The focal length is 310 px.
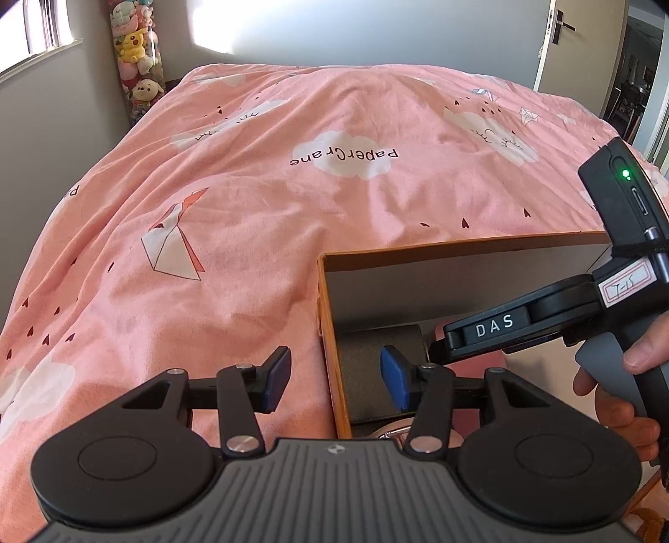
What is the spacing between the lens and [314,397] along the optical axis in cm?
20.8

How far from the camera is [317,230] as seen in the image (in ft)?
1.029

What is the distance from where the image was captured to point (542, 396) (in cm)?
7.1

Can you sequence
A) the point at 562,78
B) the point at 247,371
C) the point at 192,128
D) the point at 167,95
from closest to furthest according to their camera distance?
the point at 247,371 < the point at 192,128 < the point at 167,95 < the point at 562,78

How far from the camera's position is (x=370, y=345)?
0.236 meters

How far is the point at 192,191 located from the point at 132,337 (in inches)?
7.99

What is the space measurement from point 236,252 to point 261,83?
28.27 inches

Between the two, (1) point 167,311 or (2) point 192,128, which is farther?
(2) point 192,128

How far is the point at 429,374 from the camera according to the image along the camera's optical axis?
3.88 inches

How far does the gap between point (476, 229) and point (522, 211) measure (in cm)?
7.7

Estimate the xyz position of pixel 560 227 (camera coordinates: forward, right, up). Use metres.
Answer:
(0.381, 0.342, 0.080)

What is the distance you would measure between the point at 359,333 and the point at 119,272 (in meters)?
0.227

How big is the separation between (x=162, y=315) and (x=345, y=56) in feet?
5.993

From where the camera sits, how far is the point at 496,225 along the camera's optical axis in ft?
1.261

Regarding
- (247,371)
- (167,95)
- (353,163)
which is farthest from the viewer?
(167,95)

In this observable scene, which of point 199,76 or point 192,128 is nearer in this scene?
point 192,128

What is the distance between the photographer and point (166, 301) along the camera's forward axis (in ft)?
0.730

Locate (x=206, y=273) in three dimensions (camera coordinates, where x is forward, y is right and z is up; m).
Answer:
(0.261, -0.115, 0.006)

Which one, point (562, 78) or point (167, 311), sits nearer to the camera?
point (167, 311)

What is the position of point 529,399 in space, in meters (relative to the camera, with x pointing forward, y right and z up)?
(0.074, 0.057, -0.035)

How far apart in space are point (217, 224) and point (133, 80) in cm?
178.0

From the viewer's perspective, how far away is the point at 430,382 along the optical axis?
0.091m

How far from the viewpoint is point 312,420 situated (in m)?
0.192
